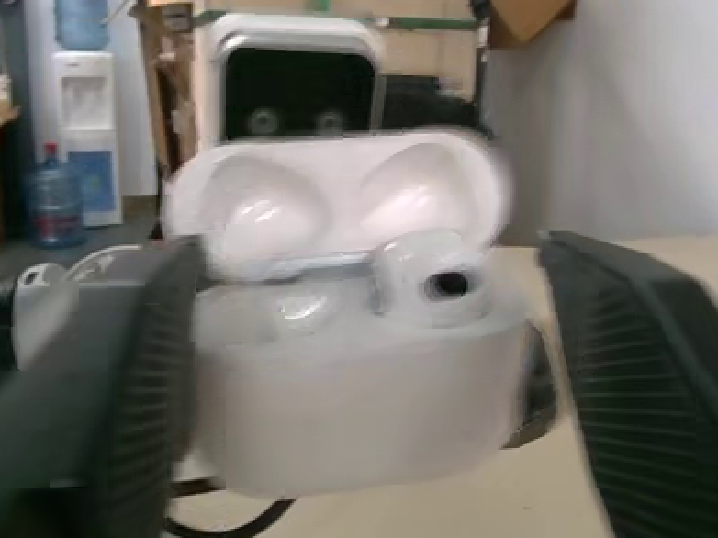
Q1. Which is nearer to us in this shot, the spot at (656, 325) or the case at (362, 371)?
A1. the spot at (656, 325)

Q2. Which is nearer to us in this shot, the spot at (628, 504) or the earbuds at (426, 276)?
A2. the spot at (628, 504)

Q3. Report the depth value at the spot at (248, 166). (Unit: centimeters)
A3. approximately 11.5 centimeters

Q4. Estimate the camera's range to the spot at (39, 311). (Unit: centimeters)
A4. approximately 26.8 centimeters

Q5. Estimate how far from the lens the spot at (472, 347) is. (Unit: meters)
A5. approximately 0.094 meters

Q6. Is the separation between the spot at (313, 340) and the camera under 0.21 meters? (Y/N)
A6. Y

